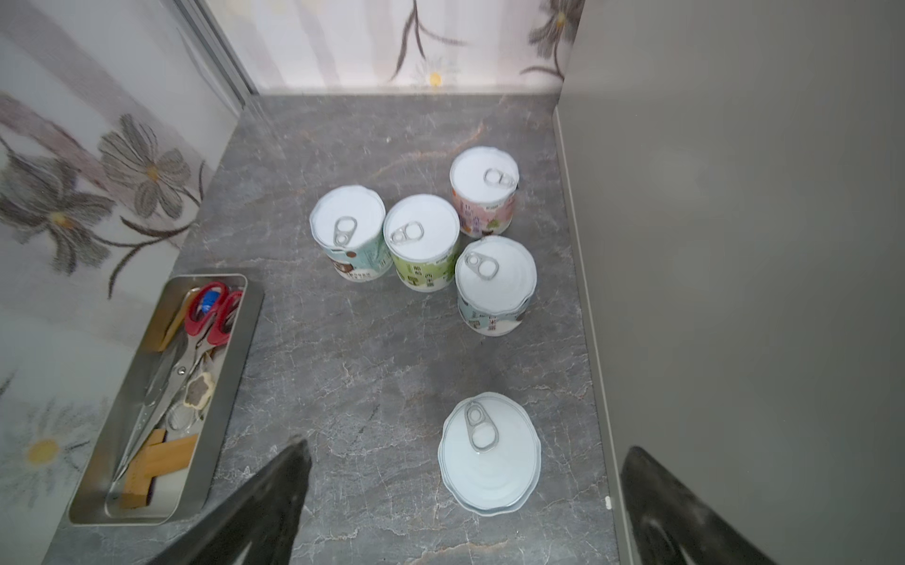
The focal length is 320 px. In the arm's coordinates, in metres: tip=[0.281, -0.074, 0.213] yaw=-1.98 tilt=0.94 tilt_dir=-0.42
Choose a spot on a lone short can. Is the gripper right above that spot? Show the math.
Lone short can: at (489, 455)
Going straight down, the gripper lands at: (458, 455)
Offset right in the picture ≈ 0.022 m
Offset up in the picture ≈ 0.001 m
Picture right, in the arm's axes = (cos(yaw), sin(yaw)) = (cos(-1.98), sin(-1.98)) = (-0.398, -0.917)
Picture up, in the arm's axes = (-sin(yaw), cos(yaw)) = (0.917, -0.398)
Move = offset right · picture right + offset up · picture up = 0.022 · (-0.398, -0.917) + 0.001 · (0.917, -0.398) = (-0.008, -0.021) m
Target = tip + move = (0.281, -0.074) + (-0.008, -0.021) = (0.273, -0.095) m
Length of the move = √((-0.008)² + (-0.021)²) = 0.022 m
Lined up (within 0.02 m)? 0.022 ≥ 0.02, so no
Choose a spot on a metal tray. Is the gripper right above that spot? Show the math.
Metal tray: at (234, 372)
Going straight down, the gripper lands at: (458, 455)
Offset right in the picture ≈ -0.214 m
Offset up in the picture ≈ 0.068 m
Picture right, in the arm's axes = (cos(yaw), sin(yaw)) = (cos(-1.98), sin(-1.98)) = (-0.398, -0.917)
Picture up, in the arm's axes = (-sin(yaw), cos(yaw)) = (0.917, -0.398)
Move = offset right · picture right + offset up · picture up = -0.214 · (-0.398, -0.917) + 0.068 · (0.917, -0.398) = (0.148, 0.169) m
Target = tip + move = (0.281, -0.074) + (0.148, 0.169) = (0.429, 0.095) m
Length of the move = √(0.148² + 0.169²) = 0.225 m
Lined up (within 0.02 m)? 0.225 ≥ 0.02, so no
